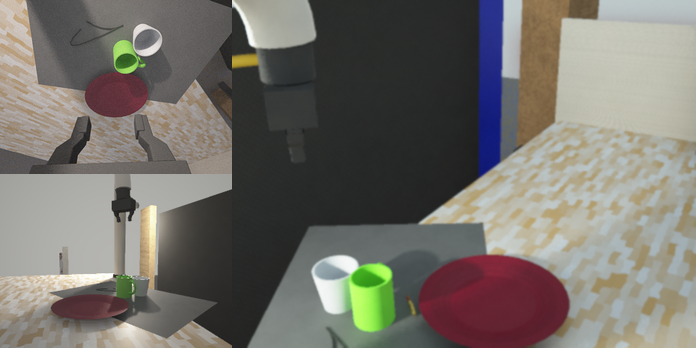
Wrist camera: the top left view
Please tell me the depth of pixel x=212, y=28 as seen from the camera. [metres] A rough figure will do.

0.41 metres.

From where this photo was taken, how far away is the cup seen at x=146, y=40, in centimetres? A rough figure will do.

42 centimetres.

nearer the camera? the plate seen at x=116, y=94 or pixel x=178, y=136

The plate seen at x=116, y=94.

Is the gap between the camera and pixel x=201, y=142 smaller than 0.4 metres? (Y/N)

N.

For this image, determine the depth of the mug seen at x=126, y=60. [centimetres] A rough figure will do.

45 centimetres.

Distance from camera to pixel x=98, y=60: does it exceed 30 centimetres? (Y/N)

Y.

